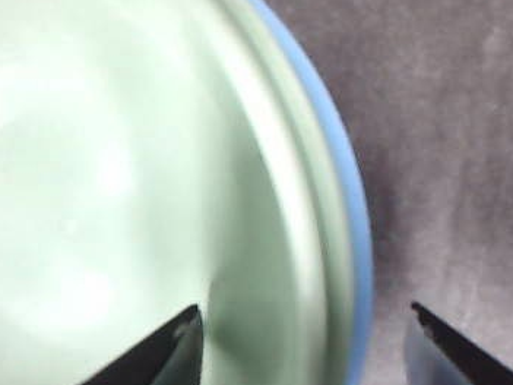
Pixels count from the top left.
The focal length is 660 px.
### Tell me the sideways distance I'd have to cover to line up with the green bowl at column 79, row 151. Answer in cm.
Left 5 centimeters

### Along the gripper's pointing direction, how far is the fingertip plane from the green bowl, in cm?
~3 centimeters

